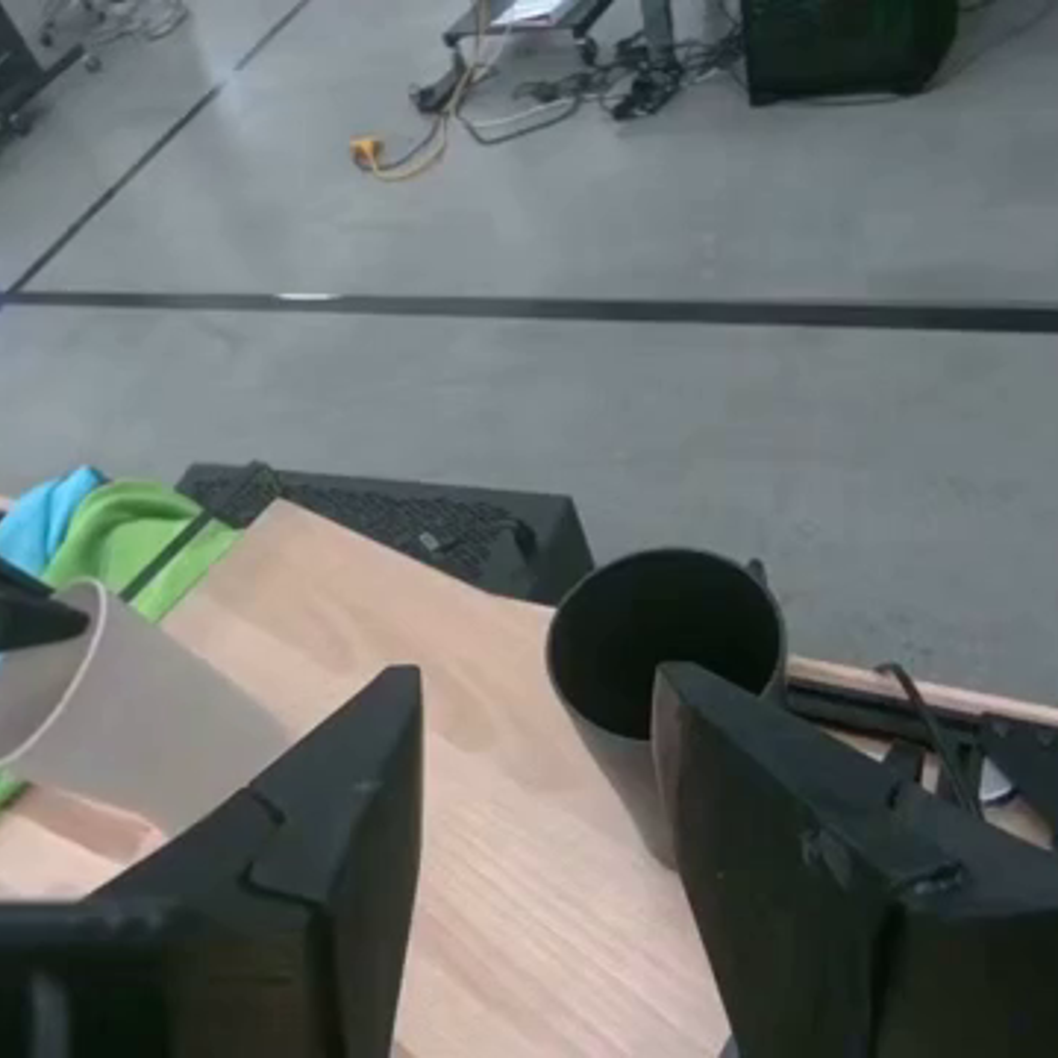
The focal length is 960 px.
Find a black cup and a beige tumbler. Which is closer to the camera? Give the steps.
Black cup: pixel (668, 603), depth ~ 34.3 cm
Beige tumbler: pixel (113, 721), depth ~ 37.8 cm
Comparison: 34.3 < 37.8
Closer to the camera: black cup
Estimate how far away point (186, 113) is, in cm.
416.7
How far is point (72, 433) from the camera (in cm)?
277.0
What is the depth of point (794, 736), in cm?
8.4
